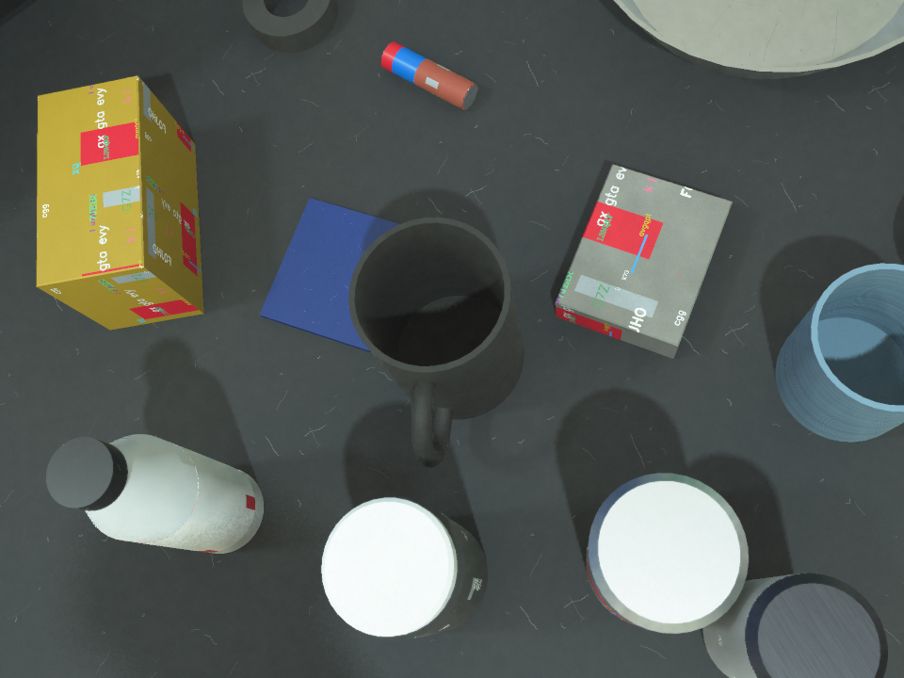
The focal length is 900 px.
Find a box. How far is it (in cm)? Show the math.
Pixel: (642, 260)
Edge pixels: (612, 336), (670, 182)
Size in the image = sqrt((670 - 612)^2 + (336 - 182)^2) = 165 px
True size ≈ 9.6 cm
Depth = focal length * true size / size in the image = 900 * 9.6 / 165 = 52.4 cm
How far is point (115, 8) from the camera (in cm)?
64.5
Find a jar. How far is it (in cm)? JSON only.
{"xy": [402, 570], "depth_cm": 37.6}
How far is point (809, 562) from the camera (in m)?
0.478
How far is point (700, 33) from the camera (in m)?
0.572
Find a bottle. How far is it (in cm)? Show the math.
Pixel: (156, 492)
Edge pixels: (146, 544), (162, 439)
Size in the image = sqrt((162 - 146)^2 + (544 - 439)^2) = 106 px
True size ≈ 4.9 cm
Depth = focal length * true size / size in the image = 900 * 4.9 / 106 = 41.6 cm
